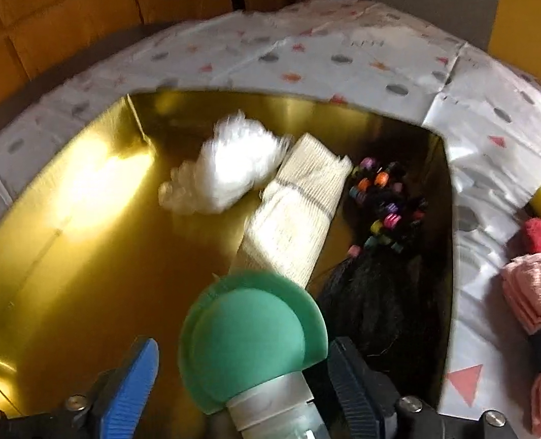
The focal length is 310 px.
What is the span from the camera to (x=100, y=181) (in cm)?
25.4

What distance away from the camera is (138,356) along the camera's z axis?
9.0cm

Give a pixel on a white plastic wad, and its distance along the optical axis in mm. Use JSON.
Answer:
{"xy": [224, 173], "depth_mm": 182}

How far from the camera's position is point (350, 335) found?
5.07 inches

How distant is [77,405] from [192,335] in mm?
79

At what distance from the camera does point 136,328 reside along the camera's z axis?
16.7 centimetres

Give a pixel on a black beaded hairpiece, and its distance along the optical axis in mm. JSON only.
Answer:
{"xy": [381, 280], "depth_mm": 143}

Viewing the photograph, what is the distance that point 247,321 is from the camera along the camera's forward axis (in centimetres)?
12.9

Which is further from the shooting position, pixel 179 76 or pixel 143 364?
pixel 179 76

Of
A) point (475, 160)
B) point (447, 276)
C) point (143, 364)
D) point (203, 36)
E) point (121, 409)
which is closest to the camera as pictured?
point (121, 409)

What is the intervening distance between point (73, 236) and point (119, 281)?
70 mm

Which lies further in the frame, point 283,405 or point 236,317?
point 236,317

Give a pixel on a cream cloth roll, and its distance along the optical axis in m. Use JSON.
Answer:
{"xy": [295, 219], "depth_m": 0.168}

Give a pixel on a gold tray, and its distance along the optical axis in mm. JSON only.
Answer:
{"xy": [41, 234], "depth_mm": 203}

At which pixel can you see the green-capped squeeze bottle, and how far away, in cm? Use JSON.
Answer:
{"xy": [249, 340], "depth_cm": 12.2}

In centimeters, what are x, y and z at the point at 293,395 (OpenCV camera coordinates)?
(1.0, 6.7, 10.7)

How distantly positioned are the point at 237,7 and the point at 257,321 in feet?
4.09

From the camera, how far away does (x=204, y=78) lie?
368 mm

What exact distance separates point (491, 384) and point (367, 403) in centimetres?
13.2

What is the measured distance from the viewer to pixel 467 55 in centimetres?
41.0

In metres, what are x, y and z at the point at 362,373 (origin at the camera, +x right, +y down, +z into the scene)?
(0.029, 0.046, 0.084)

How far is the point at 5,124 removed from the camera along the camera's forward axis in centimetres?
42.4
